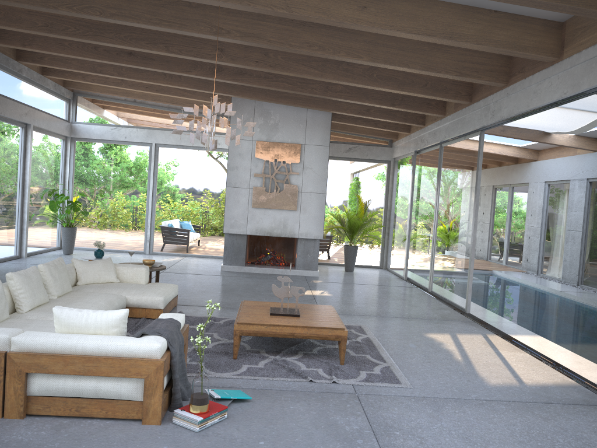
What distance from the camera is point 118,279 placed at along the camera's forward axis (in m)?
6.60

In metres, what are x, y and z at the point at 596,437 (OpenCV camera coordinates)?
(2.06, 1.48, 3.58)

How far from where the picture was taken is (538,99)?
5740 mm

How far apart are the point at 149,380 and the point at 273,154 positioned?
7.57 metres

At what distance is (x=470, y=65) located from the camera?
21.2 feet

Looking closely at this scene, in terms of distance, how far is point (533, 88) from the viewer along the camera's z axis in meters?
5.89

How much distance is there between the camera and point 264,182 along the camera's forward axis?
10.5 metres

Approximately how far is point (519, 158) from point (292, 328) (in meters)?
12.9

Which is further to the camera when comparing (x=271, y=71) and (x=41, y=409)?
(x=271, y=71)

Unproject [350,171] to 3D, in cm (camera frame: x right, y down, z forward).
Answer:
(129, -129, 1275)

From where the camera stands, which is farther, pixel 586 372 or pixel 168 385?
pixel 586 372

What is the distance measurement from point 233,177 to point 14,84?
4426 mm

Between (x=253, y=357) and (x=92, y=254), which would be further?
(x=92, y=254)

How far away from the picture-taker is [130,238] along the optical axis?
12543mm

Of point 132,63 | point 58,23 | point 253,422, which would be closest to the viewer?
point 253,422

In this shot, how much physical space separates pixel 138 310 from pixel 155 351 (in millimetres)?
2860

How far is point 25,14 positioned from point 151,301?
460 cm

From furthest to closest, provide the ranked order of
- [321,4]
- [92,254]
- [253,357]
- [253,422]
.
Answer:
[92,254], [321,4], [253,357], [253,422]

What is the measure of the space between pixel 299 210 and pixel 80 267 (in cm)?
509

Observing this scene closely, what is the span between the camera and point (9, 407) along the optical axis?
128 inches

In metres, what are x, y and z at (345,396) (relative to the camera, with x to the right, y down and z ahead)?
(0.37, 1.34, 4.03)

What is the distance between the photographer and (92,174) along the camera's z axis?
1243cm

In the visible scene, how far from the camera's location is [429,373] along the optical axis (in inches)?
187
